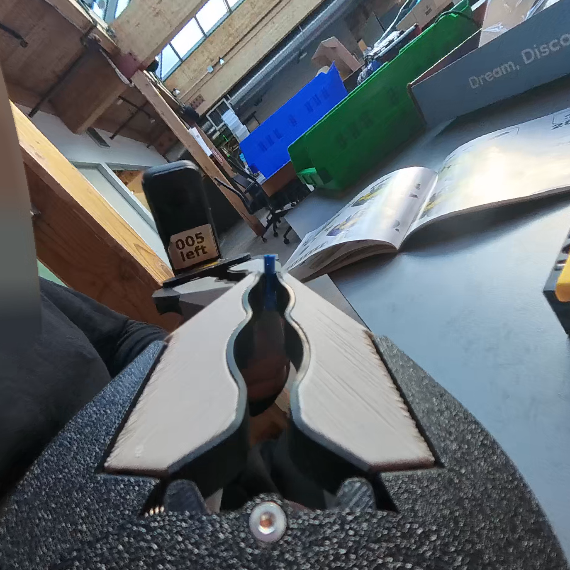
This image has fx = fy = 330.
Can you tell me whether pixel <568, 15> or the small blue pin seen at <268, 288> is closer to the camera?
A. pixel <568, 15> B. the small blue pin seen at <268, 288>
B
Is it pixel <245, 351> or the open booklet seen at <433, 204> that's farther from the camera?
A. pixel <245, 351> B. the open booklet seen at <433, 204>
B
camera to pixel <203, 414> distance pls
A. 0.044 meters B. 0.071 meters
B
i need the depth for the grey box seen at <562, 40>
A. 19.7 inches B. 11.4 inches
B
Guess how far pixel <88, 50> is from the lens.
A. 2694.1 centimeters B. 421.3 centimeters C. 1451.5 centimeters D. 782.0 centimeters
B
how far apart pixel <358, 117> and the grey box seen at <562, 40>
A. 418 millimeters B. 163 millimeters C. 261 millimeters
C
